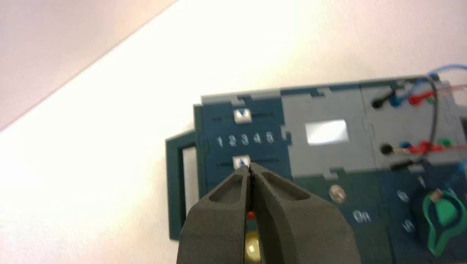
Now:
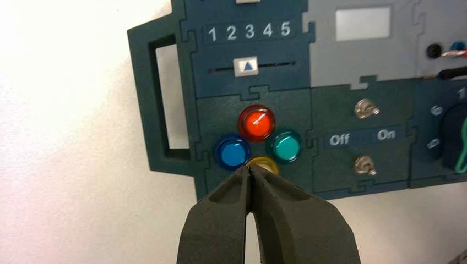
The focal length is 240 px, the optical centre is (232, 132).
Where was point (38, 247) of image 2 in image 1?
out of view
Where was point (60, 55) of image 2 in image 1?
[119, 154]
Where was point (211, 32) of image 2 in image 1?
[218, 139]
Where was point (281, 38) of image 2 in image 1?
[267, 144]
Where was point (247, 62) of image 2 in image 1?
[241, 158]
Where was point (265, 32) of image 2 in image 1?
[255, 138]
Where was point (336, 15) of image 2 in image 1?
[305, 126]
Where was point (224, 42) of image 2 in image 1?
[227, 146]
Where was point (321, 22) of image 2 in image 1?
[295, 132]
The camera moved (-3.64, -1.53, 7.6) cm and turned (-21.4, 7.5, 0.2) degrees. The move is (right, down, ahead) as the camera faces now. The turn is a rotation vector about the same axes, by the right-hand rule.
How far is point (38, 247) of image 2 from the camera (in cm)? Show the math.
Match in image 1: out of view, so can't triangulate
Depth by eye ≈ 30.1 cm
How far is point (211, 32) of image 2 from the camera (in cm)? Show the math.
Match in image 1: (218, 139)
Lens distortion: small
Without the rotation = (218, 139) rotated by (21.4, -7.5, -0.2) degrees = (184, 45)
Shift in x = 184 - 211 = -27 px
Pixels from centre = 184 - 232 = -48 px
Depth = (focal length * move right - pixels from centre * move ahead) / shift = (240 * (-3.64) - (-48) * 7.6) / (-27) = (-873.6 - (-364.8)) / (-27) = -508.8 / (-27) = 18.8 cm
